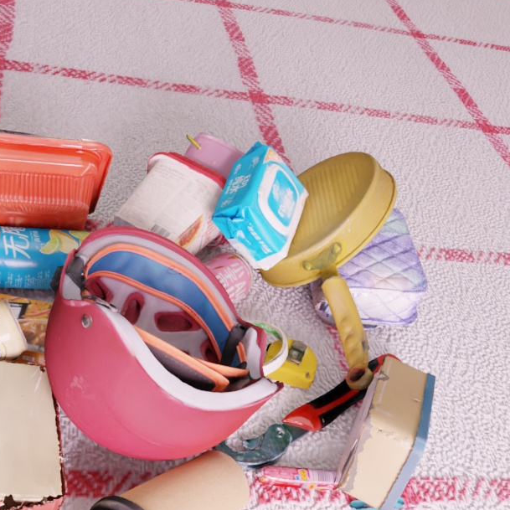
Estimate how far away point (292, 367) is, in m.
0.829
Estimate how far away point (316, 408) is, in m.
0.802
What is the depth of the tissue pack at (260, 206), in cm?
88.9
